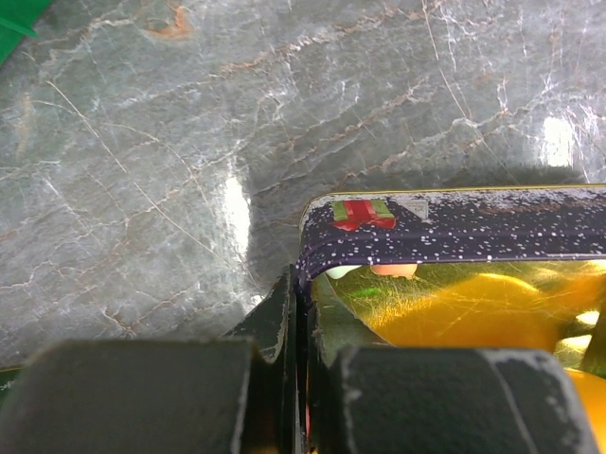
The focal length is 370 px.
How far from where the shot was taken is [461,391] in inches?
1.22

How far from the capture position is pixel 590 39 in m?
0.16

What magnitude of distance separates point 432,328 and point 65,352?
0.546ft

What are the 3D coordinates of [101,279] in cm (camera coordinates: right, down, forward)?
(-9.9, 2.5, 17.7)

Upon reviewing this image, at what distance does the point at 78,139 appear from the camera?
162mm

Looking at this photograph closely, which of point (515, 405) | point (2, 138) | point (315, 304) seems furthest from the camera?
point (2, 138)

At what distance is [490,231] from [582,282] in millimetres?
106

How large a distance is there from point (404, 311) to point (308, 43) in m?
0.13

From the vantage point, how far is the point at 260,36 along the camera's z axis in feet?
0.51

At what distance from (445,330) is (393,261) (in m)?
0.10

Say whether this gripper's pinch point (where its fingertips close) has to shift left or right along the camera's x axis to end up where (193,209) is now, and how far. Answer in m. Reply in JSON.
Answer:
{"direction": "left", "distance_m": 0.051}

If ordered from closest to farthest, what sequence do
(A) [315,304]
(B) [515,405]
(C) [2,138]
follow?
(B) [515,405] < (A) [315,304] < (C) [2,138]

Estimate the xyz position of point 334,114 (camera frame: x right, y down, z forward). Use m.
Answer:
(0.012, -0.051, 0.165)

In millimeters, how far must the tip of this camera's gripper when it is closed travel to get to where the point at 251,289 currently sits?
44

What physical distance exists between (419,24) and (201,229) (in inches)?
5.24

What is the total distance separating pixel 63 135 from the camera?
161 millimetres

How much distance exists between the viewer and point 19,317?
0.18 metres

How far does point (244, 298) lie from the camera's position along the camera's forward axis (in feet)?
0.60

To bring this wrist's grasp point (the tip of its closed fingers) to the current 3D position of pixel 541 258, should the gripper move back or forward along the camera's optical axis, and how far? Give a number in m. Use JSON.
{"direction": "back", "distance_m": 0.054}

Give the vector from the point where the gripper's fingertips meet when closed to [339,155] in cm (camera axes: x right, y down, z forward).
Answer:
(1.6, -5.2, 2.0)

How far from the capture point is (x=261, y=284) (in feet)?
0.60

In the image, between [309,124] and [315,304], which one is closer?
[315,304]

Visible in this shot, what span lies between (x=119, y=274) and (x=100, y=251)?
14 millimetres

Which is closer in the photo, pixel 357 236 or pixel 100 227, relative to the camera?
pixel 357 236

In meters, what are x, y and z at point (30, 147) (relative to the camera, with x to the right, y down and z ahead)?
(-0.122, -0.036, 0.162)

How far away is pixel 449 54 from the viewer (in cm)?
16.2

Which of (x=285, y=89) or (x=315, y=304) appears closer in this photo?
(x=315, y=304)
